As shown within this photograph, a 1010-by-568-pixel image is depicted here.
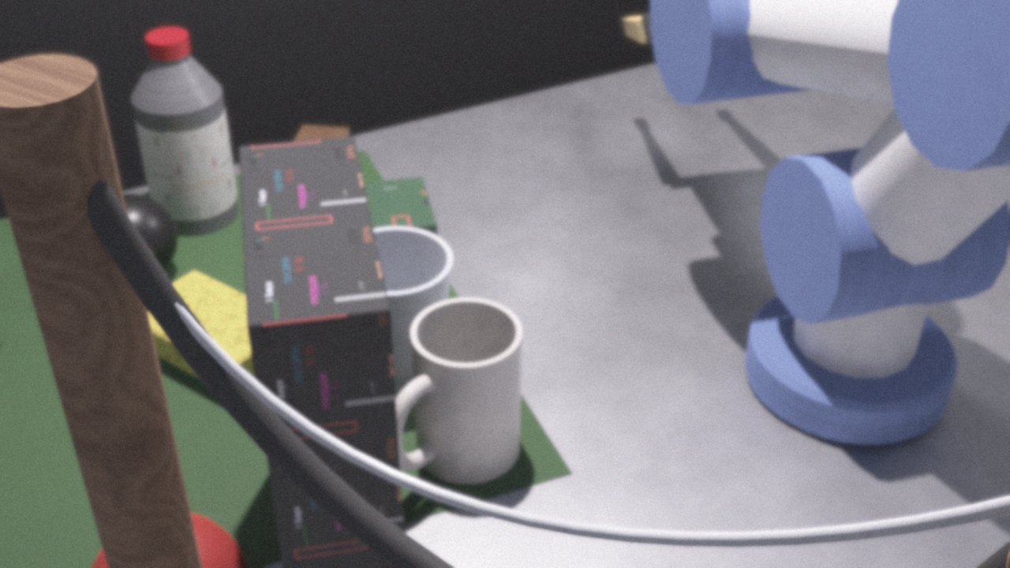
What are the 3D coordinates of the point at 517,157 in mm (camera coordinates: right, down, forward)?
(11, -113, 1045)

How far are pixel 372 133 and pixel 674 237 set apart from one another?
309 mm

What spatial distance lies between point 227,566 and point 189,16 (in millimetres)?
804

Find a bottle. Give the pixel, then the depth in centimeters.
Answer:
(185, 137), 88.4 centimeters

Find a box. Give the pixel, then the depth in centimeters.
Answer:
(320, 332), 49.6 centimeters

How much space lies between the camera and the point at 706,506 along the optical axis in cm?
70.5

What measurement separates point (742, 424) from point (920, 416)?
0.362 feet

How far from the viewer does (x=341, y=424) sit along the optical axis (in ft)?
1.733

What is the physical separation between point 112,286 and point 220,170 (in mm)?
636

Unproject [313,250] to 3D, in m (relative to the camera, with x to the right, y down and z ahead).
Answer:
(-0.087, -0.015, 0.532)

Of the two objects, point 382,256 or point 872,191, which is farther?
point 382,256

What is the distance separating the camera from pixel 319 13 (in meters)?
1.312

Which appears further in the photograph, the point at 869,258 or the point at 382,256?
the point at 382,256

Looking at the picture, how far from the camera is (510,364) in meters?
0.678

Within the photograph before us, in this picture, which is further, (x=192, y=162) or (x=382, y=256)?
(x=192, y=162)

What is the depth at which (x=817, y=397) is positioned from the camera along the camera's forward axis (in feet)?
2.419

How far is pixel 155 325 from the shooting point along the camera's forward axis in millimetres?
793

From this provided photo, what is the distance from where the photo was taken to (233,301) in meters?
0.816

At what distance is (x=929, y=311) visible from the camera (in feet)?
2.840
